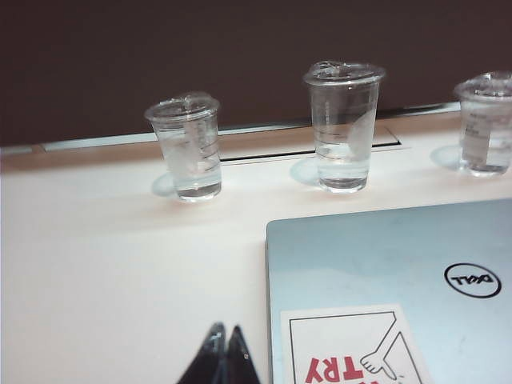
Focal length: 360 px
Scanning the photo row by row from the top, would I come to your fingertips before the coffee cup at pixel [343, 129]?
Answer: No
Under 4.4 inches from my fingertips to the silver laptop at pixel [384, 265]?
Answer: No
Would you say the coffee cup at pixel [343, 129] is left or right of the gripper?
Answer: Right
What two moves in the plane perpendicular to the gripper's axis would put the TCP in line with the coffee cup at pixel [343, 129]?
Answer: 4.0 inches right, then 2.5 inches down
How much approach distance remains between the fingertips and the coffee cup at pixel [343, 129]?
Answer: 13.7 inches
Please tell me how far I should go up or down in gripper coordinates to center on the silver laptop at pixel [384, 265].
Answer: 5.0 inches down
